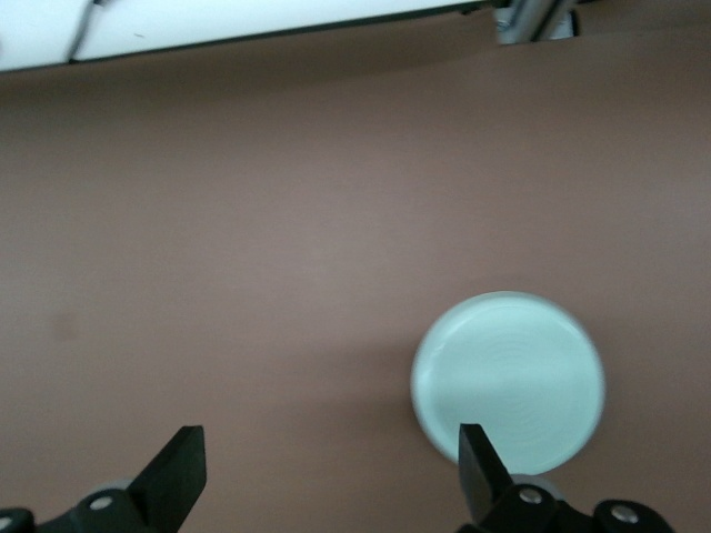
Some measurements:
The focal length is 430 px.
Depth of the spot at (403, 412) from the viewer?
(A) 23.8 cm
(B) 42.9 cm
(C) 13.2 cm
Answer:
B
Depth of the spot at (634, 161) from the viewer?
(A) 4.9 cm
(B) 42.1 cm
(C) 10.0 cm
(D) 20.5 cm
Answer:
B
Depth of the spot at (53, 211) from the viewer?
(A) 45.6 cm
(B) 20.6 cm
(C) 30.6 cm
(D) 13.8 cm
Answer:
A
